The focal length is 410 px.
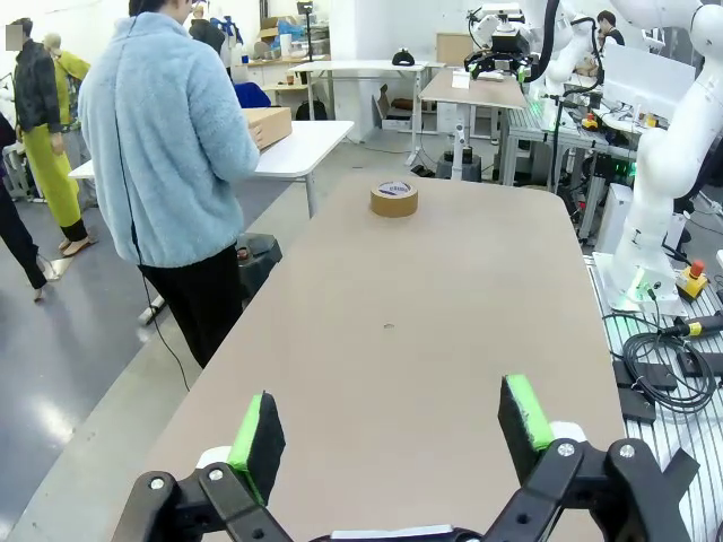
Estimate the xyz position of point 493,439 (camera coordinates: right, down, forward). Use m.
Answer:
(0.164, 0.200, 0.454)

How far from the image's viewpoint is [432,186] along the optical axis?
3.380ft

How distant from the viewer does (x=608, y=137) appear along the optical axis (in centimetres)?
210.1

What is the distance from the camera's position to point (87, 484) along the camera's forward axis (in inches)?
46.81

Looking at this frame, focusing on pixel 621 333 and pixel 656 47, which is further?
pixel 656 47

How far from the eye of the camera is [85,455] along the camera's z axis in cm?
129.7

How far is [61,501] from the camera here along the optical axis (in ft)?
3.633

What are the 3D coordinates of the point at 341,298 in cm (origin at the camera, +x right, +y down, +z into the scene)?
(-2.9, 3.8, 68.4)

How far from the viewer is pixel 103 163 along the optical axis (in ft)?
2.503

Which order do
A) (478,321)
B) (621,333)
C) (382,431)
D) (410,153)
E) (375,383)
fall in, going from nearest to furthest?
(382,431), (375,383), (478,321), (621,333), (410,153)

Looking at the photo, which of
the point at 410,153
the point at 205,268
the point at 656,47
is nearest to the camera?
the point at 205,268

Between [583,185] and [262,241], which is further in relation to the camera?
[583,185]

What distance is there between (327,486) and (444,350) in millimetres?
260

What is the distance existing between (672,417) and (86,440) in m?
1.959

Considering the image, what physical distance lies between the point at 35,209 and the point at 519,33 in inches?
179.34

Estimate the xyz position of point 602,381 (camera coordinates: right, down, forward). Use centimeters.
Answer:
(35.2, 15.2, 50.6)

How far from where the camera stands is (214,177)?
0.860 m

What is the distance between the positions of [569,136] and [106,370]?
2.777 metres

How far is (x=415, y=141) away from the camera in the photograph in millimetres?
3769

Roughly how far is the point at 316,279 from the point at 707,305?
1020 millimetres

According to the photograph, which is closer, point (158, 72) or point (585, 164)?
point (158, 72)

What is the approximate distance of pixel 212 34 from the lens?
410.3 centimetres

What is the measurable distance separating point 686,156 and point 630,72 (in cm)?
179.3
